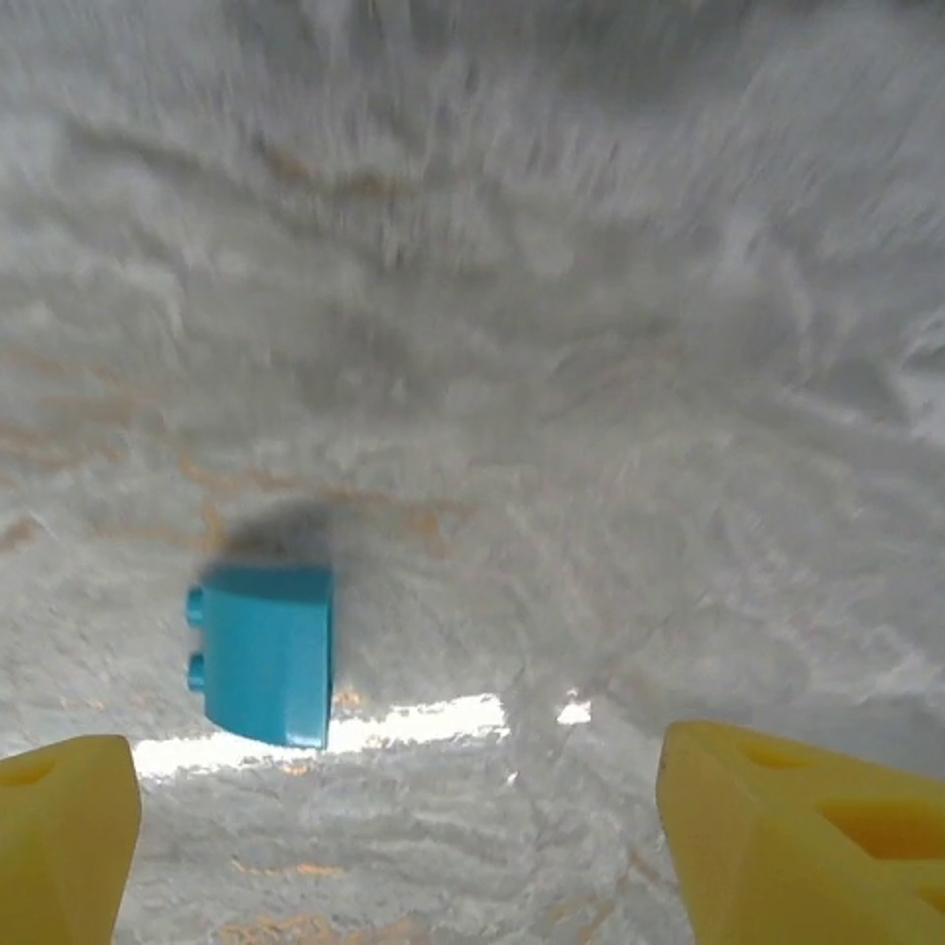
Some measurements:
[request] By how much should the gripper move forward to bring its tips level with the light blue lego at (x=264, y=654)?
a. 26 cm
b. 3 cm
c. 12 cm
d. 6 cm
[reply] d. 6 cm
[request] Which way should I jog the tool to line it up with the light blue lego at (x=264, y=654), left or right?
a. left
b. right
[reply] a. left
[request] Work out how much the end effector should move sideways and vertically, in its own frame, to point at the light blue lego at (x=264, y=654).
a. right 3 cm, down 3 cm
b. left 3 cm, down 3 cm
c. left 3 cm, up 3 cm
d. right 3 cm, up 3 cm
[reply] b. left 3 cm, down 3 cm
